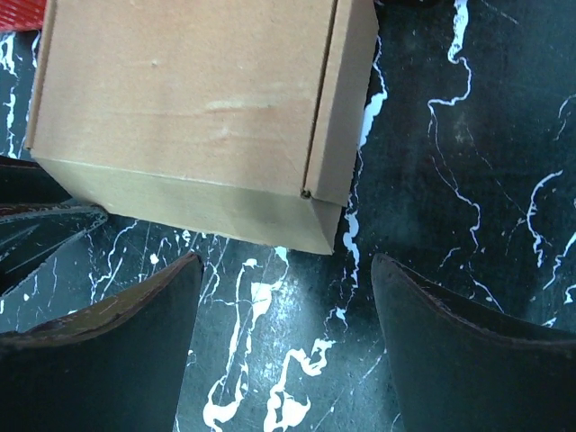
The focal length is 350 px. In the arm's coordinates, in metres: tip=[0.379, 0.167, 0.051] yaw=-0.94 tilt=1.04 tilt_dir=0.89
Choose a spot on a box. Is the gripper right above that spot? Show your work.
Box: pixel (207, 116)
Where the gripper would land: (317, 264)
Offset right in the image ≈ -0.028 m
Offset up in the image ≈ 0.064 m
Image right, in the arm's axes = (cos(yaw), sin(yaw)) = (cos(-0.94), sin(-0.94)) = (0.590, -0.808)
Image up, in the arm's axes = (-sin(yaw), cos(yaw)) = (0.808, 0.590)
Move = offset right × image right + offset up × image up = -0.028 × (0.590, -0.808) + 0.064 × (0.808, 0.590) = (0.035, 0.060) m
Target = tip + move = (0.379, 0.167) + (0.035, 0.060) = (0.414, 0.227) m
Length of the move = √(0.035² + 0.060²) = 0.069 m
Lined up (within 0.02 m)? 0.069 ≥ 0.02, so no
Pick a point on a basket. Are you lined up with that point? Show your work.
Basket: pixel (27, 20)
Where the gripper would land: (317, 264)
Offset right in the image ≈ -0.204 m
Offset up in the image ≈ 0.176 m
Image right, in the arm's axes = (cos(yaw), sin(yaw)) = (cos(-0.94), sin(-0.94)) = (0.590, -0.808)
Image up, in the arm's axes = (-sin(yaw), cos(yaw)) = (0.808, 0.590)
Move = offset right × image right + offset up × image up = -0.204 × (0.590, -0.808) + 0.176 × (0.808, 0.590) = (0.022, 0.269) m
Target = tip + move = (0.379, 0.167) + (0.022, 0.269) = (0.401, 0.436) m
Length of the move = √(0.022² + 0.269²) = 0.270 m
Lined up (within 0.02 m)? 0.270 ≥ 0.02, so no
